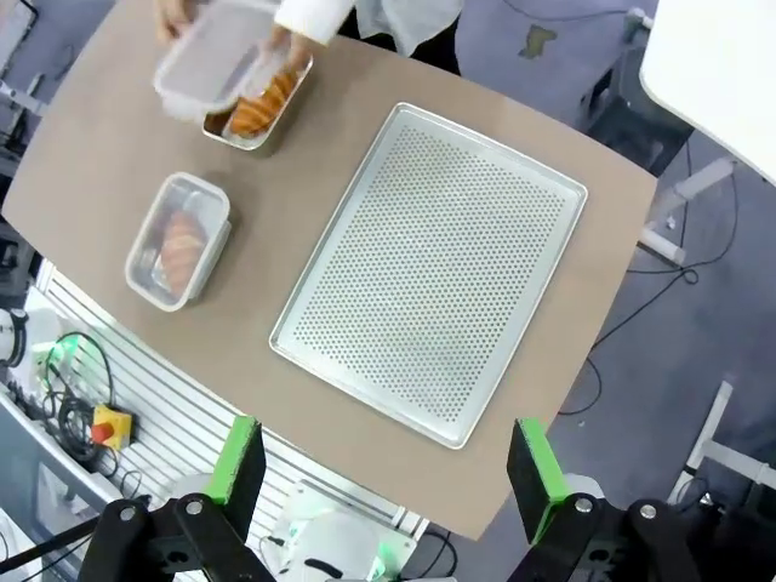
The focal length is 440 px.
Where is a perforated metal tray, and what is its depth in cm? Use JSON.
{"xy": [416, 296], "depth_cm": 59.8}
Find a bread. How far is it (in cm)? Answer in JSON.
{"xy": [184, 235], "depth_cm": 61.6}
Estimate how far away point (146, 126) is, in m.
0.680
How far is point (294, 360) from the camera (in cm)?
60.1
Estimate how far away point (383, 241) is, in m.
0.609
